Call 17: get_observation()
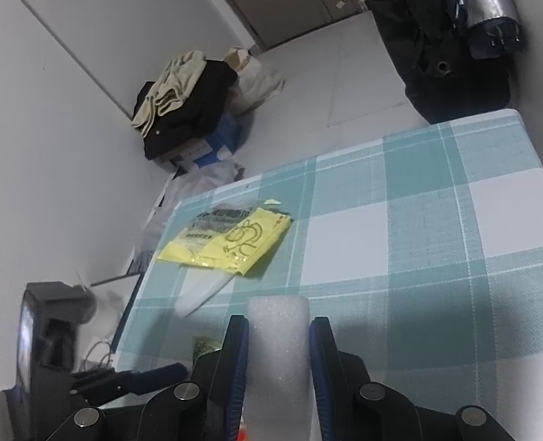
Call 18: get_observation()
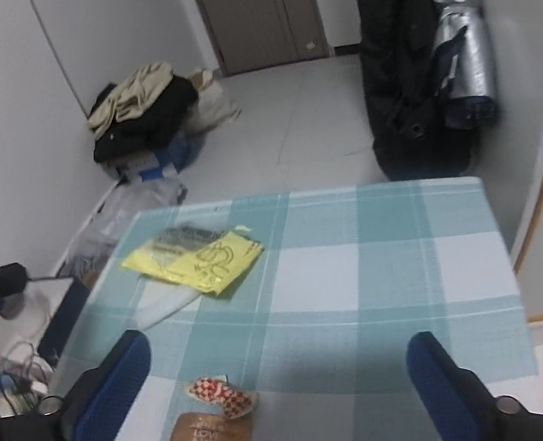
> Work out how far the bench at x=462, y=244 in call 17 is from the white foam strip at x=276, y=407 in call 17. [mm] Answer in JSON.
{"answer_mm": 167}
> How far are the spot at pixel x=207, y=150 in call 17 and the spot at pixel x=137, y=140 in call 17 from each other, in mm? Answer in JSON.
{"answer_mm": 312}
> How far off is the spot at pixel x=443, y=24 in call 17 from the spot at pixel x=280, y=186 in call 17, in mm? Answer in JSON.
{"answer_mm": 279}
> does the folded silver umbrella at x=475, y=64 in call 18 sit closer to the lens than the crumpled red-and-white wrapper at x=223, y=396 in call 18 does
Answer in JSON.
{"answer": false}
